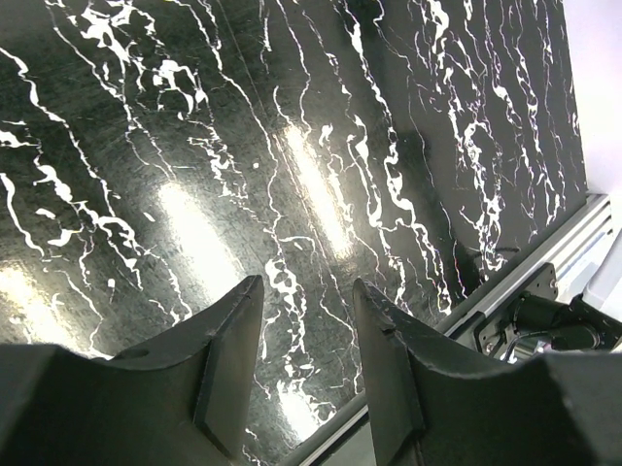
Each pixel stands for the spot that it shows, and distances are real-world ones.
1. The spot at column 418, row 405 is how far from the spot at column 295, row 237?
31.2 cm
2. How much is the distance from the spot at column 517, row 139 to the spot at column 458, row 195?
14.3 cm
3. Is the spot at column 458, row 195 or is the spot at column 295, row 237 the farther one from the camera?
the spot at column 458, row 195
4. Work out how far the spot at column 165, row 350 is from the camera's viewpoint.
7.3 cm
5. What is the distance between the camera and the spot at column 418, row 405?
6.6 cm
